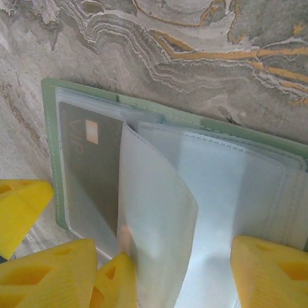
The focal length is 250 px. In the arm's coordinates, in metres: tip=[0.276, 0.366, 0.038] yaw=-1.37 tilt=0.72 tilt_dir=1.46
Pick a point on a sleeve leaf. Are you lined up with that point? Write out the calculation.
Sleeve leaf: at (154, 218)
Going straight down, the gripper lands at: (183, 234)
Offset right in the picture ≈ -0.014 m
Offset up in the picture ≈ 0.004 m
Picture right, in the arm's axes = (cos(yaw), sin(yaw)) = (cos(-1.37), sin(-1.37)) = (0.199, -0.980)
Picture up, in the arm's axes = (-sin(yaw), cos(yaw)) = (0.980, 0.199)
Move = offset right × picture right + offset up × picture up = -0.014 × (0.199, -0.980) + 0.004 × (0.980, 0.199) = (0.001, 0.015) m
New position = tip + move = (0.276, 0.366) + (0.001, 0.015) = (0.277, 0.381) m
Distance to move = √(0.001² + 0.015²) = 0.015 m
Lined up (within 0.02 m)? 0.015 < 0.02, so yes
